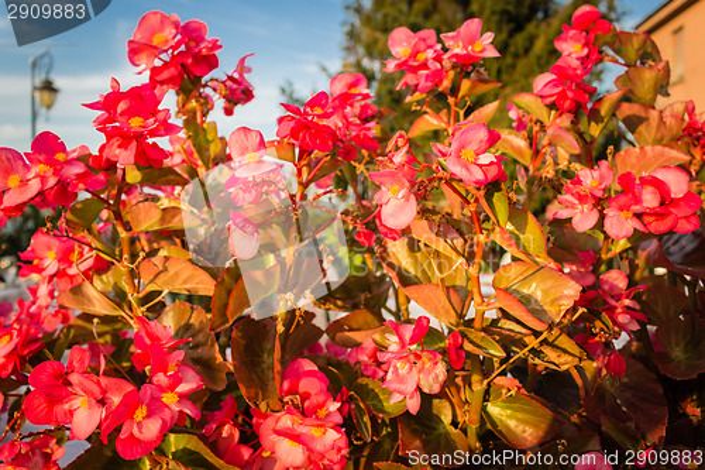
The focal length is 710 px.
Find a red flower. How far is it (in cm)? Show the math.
Location: (138, 422)
Edges: (119, 453), (158, 388)
Apparent size = √((158 − 119)² + (453 − 388)²) = 76 px
True size ≈ 4.0 cm
Distance from the camera = focal length × true size / apparent size = 710 × 4.0 / 76 = 37.4 cm
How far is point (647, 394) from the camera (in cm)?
49.8
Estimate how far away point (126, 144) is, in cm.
41.1
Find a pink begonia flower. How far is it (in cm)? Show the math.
Location: (411, 364)
Edges: (406, 323), (416, 412)
Apparent size = √((416 − 406)² + (412 − 323)²) = 90 px
True size ≈ 5.0 cm
Distance from the camera = focal length × true size / apparent size = 710 × 5.0 / 90 = 39.4 cm
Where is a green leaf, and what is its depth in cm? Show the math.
Location: (257, 360)
Edges: (250, 318), (271, 408)
Apparent size = √((271 − 250)² + (408 − 318)²) = 92 px
True size ≈ 5.6 cm
Distance from the camera = focal length × true size / apparent size = 710 × 5.6 / 92 = 43.2 cm
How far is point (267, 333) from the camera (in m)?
0.441
